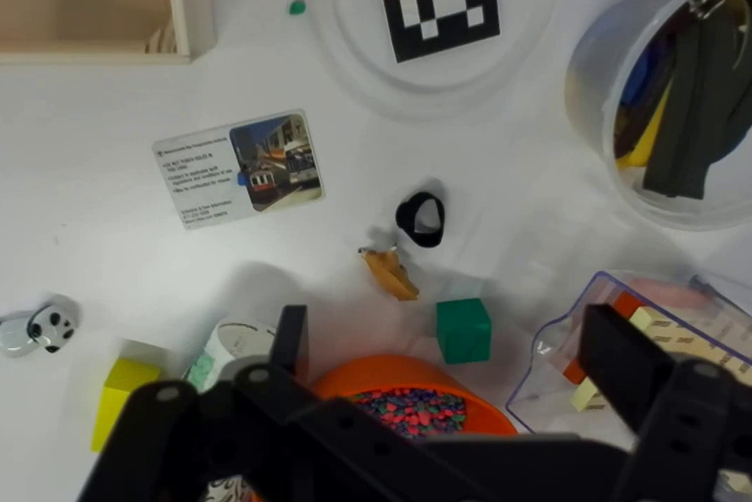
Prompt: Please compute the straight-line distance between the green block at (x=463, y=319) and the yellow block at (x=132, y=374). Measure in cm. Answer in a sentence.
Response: The distance is about 22.1 centimeters.

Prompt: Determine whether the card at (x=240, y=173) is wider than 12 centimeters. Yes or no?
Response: No.

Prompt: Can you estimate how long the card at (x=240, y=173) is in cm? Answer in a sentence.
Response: It's about 8.7 centimeters long.

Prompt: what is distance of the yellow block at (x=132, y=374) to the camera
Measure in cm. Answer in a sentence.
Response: The depth is 34.1 centimeters.

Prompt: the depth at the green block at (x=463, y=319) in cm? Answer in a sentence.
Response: The depth is 32.3 centimeters.

